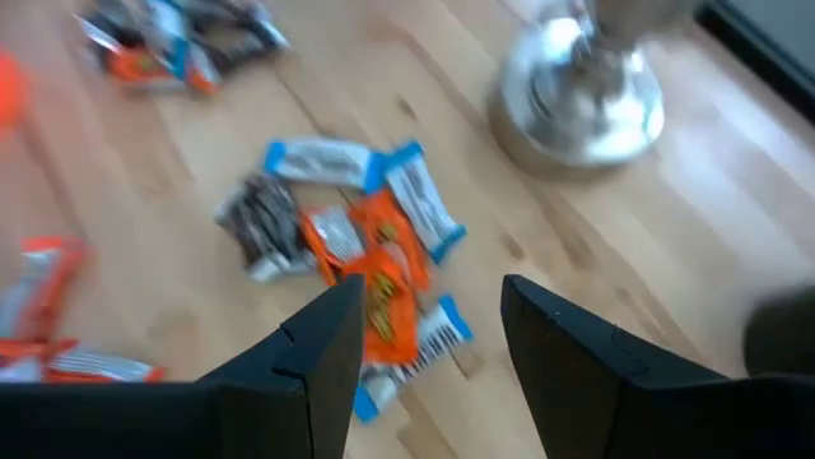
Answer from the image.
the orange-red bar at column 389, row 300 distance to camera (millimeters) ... 267
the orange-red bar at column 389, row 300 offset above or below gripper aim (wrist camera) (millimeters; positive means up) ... -82
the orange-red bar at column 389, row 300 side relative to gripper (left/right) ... left
